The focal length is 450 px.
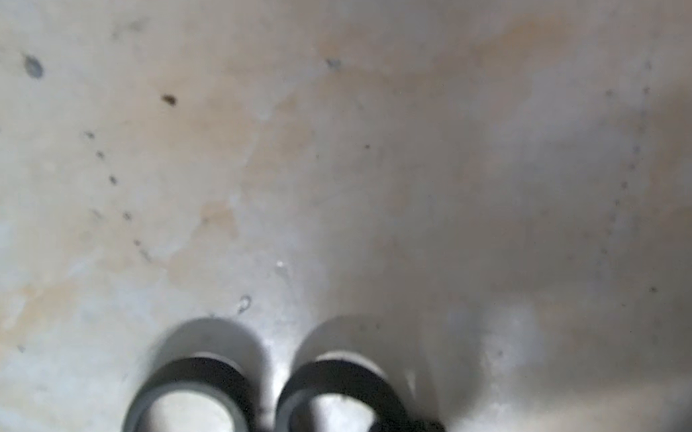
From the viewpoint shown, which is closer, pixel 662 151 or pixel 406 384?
pixel 662 151

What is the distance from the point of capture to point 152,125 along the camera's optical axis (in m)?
0.079

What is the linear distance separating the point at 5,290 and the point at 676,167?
0.406ft

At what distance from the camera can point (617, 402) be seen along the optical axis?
0.285 feet

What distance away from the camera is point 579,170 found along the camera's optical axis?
72 millimetres

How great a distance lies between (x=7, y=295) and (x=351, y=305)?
0.066 m

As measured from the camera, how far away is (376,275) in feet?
0.275

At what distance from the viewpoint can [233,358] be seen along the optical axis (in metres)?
0.094

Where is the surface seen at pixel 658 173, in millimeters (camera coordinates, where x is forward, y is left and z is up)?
(70, -53, 7)

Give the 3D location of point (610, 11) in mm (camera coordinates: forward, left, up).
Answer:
(63, -40, 29)

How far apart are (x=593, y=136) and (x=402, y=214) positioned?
3.4 cm

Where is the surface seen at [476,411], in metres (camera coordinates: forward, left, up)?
(0.092, -0.027, -0.037)

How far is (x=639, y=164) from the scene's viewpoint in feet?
0.231

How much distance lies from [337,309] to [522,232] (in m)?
0.037

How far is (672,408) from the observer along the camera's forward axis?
8.6cm

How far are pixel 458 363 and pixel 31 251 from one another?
0.272 ft

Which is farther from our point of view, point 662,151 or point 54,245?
point 54,245

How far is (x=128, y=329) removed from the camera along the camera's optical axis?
95 mm

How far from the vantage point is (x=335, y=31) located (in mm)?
70

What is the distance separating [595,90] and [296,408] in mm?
76

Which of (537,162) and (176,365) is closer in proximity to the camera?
(537,162)
